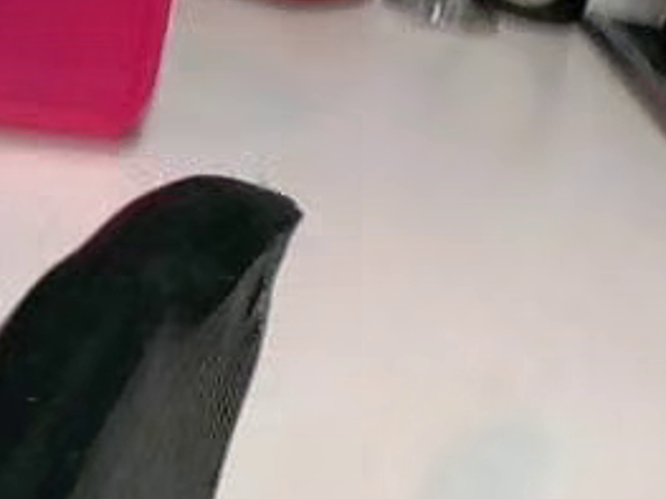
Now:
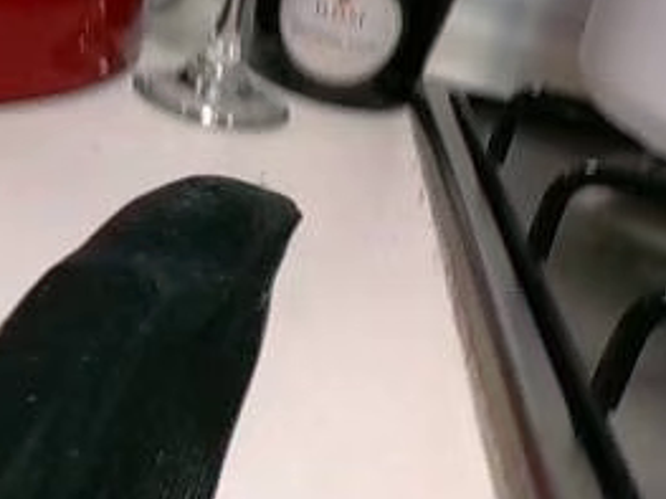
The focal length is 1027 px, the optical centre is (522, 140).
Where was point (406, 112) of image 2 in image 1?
[579, 30]
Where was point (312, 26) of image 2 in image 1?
out of view
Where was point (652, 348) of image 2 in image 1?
out of view
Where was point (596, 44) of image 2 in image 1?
out of view
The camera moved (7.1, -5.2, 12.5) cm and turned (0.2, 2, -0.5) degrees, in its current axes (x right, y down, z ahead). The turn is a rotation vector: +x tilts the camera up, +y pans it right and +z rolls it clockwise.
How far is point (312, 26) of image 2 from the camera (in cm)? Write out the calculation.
Match in image 1: out of view, so can't triangulate
Estimated depth ≈ 47.3 cm
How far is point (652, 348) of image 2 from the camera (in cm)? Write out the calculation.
Match in image 1: out of view, so can't triangulate
Estimated depth ≈ 30.9 cm
